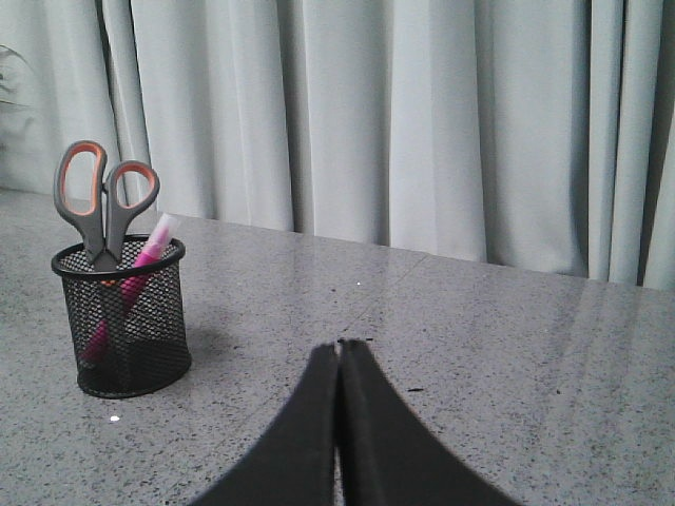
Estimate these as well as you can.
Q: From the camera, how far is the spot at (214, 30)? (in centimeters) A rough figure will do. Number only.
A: 78
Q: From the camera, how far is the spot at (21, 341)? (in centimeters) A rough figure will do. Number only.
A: 45
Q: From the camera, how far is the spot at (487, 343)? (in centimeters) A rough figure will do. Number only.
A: 45
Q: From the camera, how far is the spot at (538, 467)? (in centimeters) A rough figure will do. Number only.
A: 30
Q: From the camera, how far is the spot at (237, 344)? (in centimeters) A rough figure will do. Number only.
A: 44
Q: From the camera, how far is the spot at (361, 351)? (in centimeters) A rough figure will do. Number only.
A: 11
